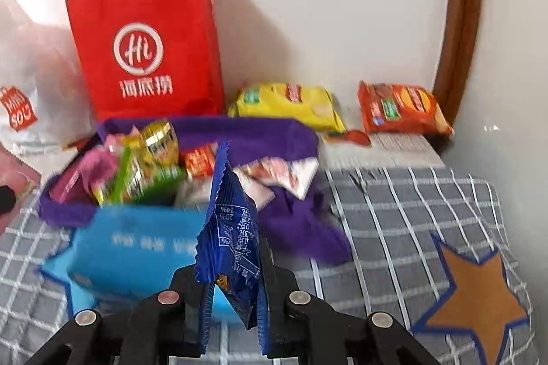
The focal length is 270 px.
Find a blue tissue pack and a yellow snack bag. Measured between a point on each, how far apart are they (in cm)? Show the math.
Blue tissue pack: pixel (137, 247), depth: about 20.6 cm
Yellow snack bag: pixel (290, 102), depth: about 42.6 cm
Gap in the image plane: about 24.8 cm
Depth gap = 42.6 - 20.6 = 22.0 cm
Distance = sqrt(gap in the image plane^2 + depth gap^2) = sqrt(24.8^2 + 22.0^2) = 33.2 cm
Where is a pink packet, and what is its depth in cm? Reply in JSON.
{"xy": [4, 170], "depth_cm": 14.5}
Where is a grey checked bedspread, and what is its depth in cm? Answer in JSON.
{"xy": [403, 211], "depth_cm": 28.1}
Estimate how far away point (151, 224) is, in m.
0.222
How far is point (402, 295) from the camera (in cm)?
20.3
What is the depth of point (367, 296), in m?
0.209
